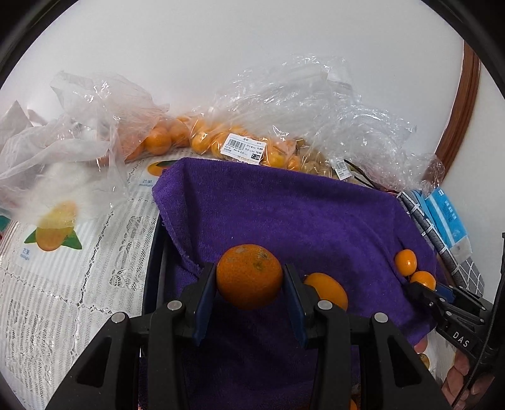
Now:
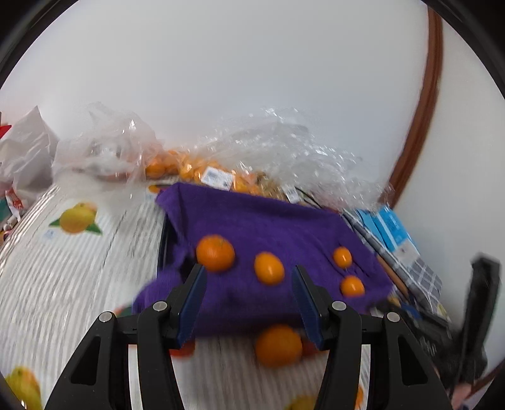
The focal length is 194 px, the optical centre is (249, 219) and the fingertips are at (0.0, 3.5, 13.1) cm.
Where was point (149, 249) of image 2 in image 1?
[141, 270]
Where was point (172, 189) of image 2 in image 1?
[176, 169]
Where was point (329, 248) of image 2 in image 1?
[390, 246]
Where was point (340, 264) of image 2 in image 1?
[402, 270]
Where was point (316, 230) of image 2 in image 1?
[372, 219]
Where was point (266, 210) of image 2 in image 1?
[311, 192]
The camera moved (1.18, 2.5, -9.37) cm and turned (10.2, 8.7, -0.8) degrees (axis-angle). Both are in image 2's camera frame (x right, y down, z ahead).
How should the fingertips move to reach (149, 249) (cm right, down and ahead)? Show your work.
Match in image 1: (141, 270)
Lens distortion: noticeable, but triangulation still works here
With the camera's turn undone = (141, 270) rotated by (-10.2, -8.7, 0.8) degrees = (87, 315)
Parallax in y = 315 - 249 = 66 px
Pixels from centre = 315 - 219 = 96 px
Depth = (focal length · move down - pixels from centre · move ahead) / parallax = (194 · 2.5 - 96 · (-9.37)) / 66 = (485 - (-899.52)) / 66 = 1384.52 / 66 = 21.0 cm
Right of the camera ≈ -12.0 cm
Down from the camera ≈ 3.7 cm
Offset = (right, down, depth) - fingertips = (-12.0, 3.7, 21.0) - (0.0, 3.5, 13.1) = (-12.0, 0.2, 7.9) cm
Between the fingers? no
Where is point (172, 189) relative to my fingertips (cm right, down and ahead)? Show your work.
Match in image 1: (176, 169)
Lens distortion: small
With the camera's turn undone = (176, 169) rotated by (-10.2, -8.7, 0.8) degrees = (143, 201)
Parallax in x = 143 - 172 = -29 px
Pixels from centre = 143 - 249 = -106 px
Depth = (focal length · move right - pixels from centre · move ahead) / parallax = (194 · 1.18 - (-106) · (-9.37)) / (-29) = (228.92 - 993.22) / (-29) = -764.3 / (-29) = 26.4 cm
Right of the camera ≈ -11.1 cm
Down from the camera ≈ -4.3 cm
Offset = (right, down, depth) - fingertips = (-11.1, -4.3, 26.4) - (0.0, 3.5, 13.1) = (-11.1, -7.8, 13.3) cm
Between the fingers? no
